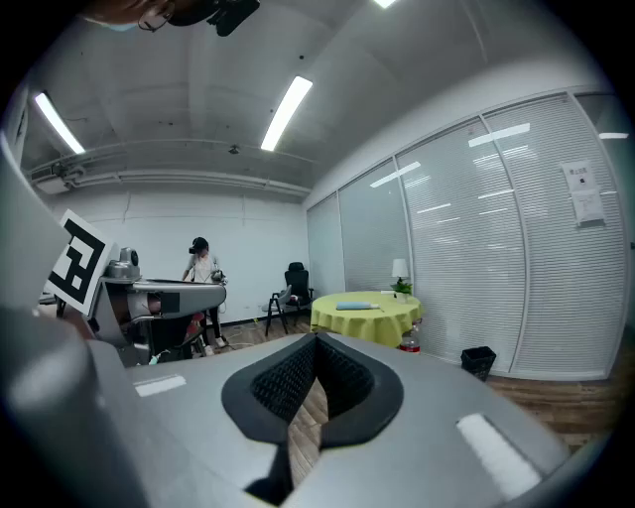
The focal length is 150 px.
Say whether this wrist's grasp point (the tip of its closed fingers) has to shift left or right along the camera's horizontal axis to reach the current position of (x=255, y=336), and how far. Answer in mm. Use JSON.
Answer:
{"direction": "left", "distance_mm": 996}

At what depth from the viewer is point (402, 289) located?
1.133 metres

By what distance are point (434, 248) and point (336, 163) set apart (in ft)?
7.061

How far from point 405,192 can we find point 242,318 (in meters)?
3.393

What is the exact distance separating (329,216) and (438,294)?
2.055 meters

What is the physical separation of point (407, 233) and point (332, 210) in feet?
4.693

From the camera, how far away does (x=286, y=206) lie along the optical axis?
11.166ft

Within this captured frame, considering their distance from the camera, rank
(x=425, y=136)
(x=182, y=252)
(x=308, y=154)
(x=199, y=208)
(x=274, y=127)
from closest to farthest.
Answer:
(x=425, y=136) < (x=274, y=127) < (x=182, y=252) < (x=199, y=208) < (x=308, y=154)

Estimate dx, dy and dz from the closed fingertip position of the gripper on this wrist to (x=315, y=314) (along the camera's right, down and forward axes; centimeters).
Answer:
(-1.8, 44.6, 111.0)

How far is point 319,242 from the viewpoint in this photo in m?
2.960

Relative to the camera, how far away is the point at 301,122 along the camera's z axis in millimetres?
2169

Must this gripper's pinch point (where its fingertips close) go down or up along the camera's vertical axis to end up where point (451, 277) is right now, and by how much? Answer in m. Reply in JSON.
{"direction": "down", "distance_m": 0.159}

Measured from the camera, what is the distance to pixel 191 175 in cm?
197.8

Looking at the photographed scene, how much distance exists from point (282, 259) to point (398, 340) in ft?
9.042

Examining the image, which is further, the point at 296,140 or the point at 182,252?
the point at 296,140

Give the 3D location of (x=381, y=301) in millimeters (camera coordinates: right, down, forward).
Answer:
(583, 425, 1287)

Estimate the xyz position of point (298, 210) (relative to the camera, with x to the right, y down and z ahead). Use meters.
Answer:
(-0.481, -1.071, 3.542)

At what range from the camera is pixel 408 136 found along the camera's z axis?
1359 millimetres

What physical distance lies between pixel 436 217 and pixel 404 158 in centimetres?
82.3

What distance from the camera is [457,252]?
1091mm

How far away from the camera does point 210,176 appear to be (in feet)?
7.011

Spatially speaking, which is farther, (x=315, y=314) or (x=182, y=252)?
(x=182, y=252)

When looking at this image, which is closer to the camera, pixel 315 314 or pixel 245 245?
pixel 315 314

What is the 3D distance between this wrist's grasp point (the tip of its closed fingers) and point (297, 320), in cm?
297.2

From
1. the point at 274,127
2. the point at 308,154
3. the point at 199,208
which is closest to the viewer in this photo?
the point at 274,127

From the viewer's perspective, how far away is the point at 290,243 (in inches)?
131.55

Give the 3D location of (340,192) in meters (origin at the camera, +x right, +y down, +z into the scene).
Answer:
(0.388, -1.056, 2.431)
